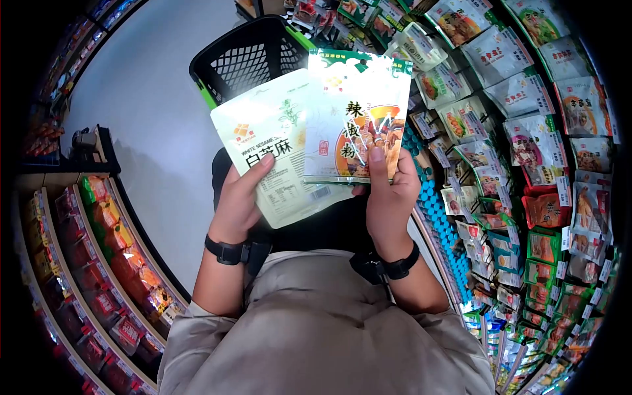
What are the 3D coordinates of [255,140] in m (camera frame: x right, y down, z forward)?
(-0.078, -0.077, 0.240)

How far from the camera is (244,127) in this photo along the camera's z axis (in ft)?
0.75

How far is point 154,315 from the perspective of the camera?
0.72m

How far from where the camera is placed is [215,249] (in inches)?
10.89

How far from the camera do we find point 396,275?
0.28m

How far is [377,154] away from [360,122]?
0.04 m

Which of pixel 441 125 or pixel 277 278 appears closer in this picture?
pixel 277 278

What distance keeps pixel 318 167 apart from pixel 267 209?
9.4 cm

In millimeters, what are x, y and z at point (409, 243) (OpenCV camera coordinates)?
(132, 61, 264)

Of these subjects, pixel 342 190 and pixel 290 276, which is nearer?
pixel 342 190

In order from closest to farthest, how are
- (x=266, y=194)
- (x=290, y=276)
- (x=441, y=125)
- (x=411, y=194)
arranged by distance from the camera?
(x=411, y=194) < (x=266, y=194) < (x=290, y=276) < (x=441, y=125)

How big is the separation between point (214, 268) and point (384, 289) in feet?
1.07

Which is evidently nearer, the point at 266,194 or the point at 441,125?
the point at 266,194

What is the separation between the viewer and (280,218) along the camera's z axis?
0.29 metres

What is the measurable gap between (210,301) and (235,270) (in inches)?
2.89

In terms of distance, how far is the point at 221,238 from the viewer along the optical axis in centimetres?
27.1

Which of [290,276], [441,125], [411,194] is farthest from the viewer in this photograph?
[441,125]

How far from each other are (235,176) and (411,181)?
225 millimetres

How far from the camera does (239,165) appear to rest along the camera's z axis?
245 mm

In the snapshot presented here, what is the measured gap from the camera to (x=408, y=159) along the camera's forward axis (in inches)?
9.19

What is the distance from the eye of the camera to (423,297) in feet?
0.91

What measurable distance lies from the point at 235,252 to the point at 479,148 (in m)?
0.69

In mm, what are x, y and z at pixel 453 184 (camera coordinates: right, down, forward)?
(507, -60, 625)
